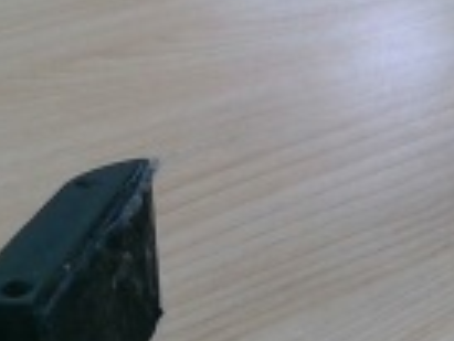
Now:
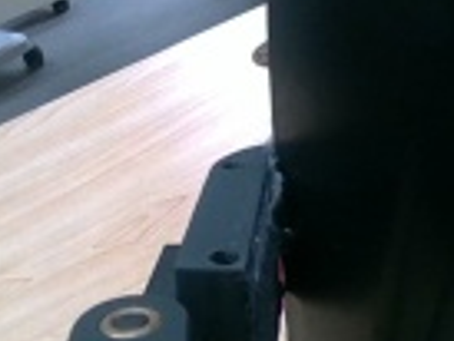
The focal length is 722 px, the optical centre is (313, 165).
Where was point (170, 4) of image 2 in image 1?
out of view
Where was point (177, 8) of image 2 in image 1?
out of view
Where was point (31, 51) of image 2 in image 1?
out of view
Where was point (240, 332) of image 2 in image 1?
on the gripper
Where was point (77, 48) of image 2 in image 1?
out of view
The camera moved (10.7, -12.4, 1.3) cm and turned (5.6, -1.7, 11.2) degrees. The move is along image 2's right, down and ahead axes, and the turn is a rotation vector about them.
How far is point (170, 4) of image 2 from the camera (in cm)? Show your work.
Same point in image 1: out of view, so can't triangulate
Depth ≈ 208.7 cm
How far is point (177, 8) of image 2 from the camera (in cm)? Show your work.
Same point in image 1: out of view, so can't triangulate
Depth ≈ 206.5 cm
